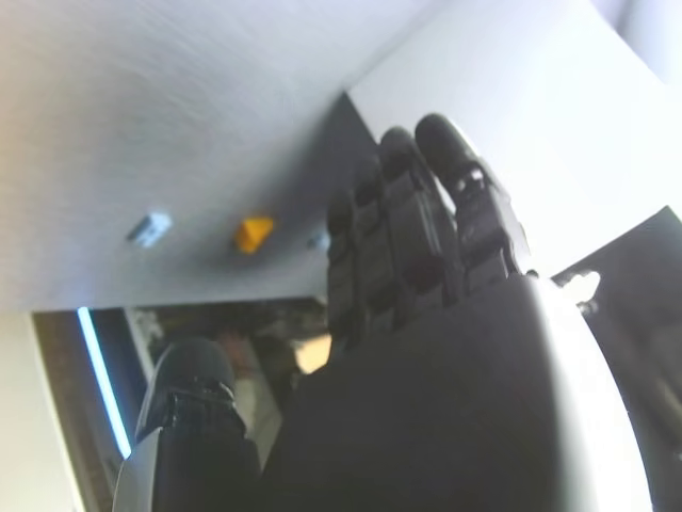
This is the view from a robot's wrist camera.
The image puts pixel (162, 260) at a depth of 34.4 cm.
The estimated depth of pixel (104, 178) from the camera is 22.3 cm.
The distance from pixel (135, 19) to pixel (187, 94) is 4.7 cm.
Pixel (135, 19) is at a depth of 15.2 cm.
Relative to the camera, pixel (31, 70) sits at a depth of 15.0 cm.
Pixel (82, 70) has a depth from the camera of 16.1 cm.
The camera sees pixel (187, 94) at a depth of 19.8 cm.
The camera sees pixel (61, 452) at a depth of 44.5 cm.
